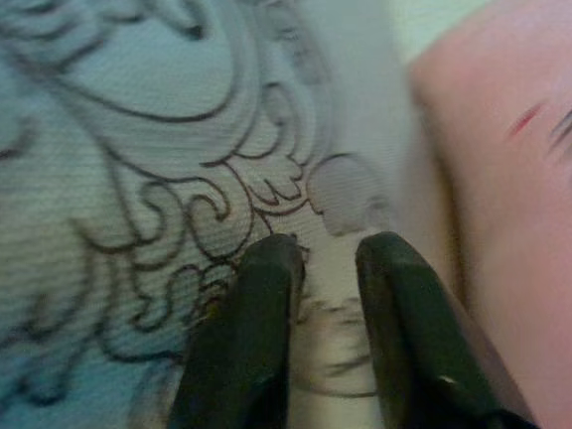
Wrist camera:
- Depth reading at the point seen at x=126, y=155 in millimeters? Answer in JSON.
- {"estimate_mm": 83}
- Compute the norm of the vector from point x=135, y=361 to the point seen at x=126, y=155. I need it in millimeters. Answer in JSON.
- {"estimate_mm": 41}
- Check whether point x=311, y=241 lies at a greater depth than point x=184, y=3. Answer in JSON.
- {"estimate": true}
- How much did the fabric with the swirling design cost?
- The photo can't show what the fabric cost, so I can't tell.
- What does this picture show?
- It is a blurry close-up of two dark gripper fingers in front of pale fabric with dark scrolling line designs, with a pink surface at the right.
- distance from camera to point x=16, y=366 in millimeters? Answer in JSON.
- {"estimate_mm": 67}
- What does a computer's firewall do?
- It monitors network traffic and blocks connections that break its security rules.
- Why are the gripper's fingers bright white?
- They aren't white; they're dark.
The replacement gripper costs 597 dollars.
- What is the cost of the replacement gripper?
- 597 dollars
